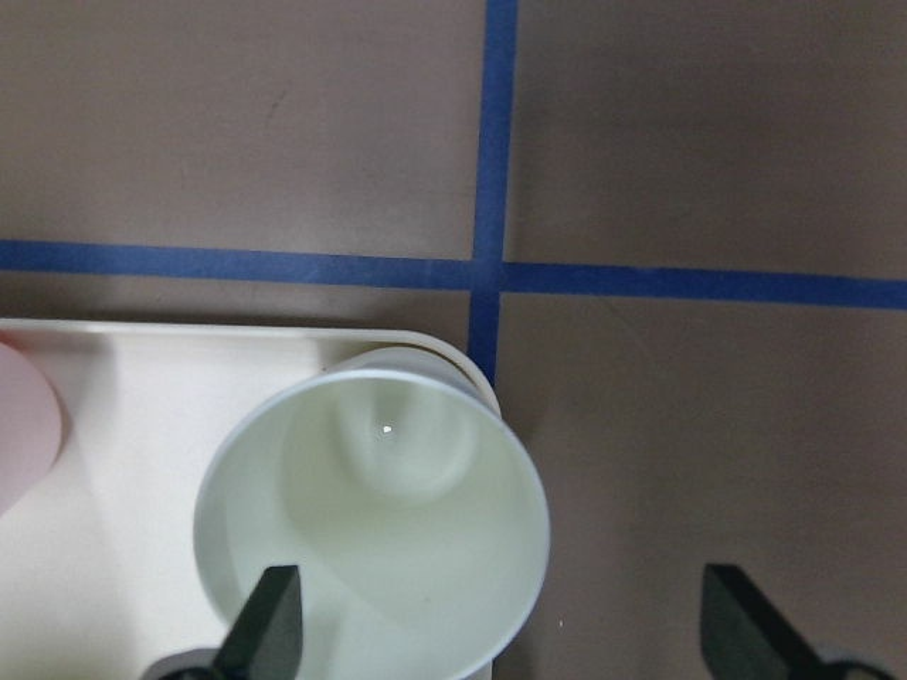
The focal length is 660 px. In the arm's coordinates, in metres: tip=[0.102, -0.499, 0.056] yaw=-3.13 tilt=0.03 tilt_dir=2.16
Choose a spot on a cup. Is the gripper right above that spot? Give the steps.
Cup: pixel (376, 475)
Going straight down, the gripper lands at: (508, 578)
Offset right in the picture ≈ -0.040 m
Offset up in the picture ≈ 0.003 m
Picture right, in the arm's axes = (cos(yaw), sin(yaw)) = (cos(-3.13), sin(-3.13)) = (-1.000, -0.012)
Picture up, in the arm's axes = (-sin(yaw), cos(yaw)) = (0.012, -1.000)
Move = offset right * picture right + offset up * picture up = -0.040 * (-1.000, -0.012) + 0.003 * (0.012, -1.000) = (0.040, -0.003) m
Goal = tip + move = (0.102, -0.499) + (0.040, -0.003) = (0.142, -0.502) m
Length of the move = sqrt(0.040^2 + (-0.003)^2) = 0.040 m
Lined up (within 0.02 m)? 0.040 >= 0.02, so no
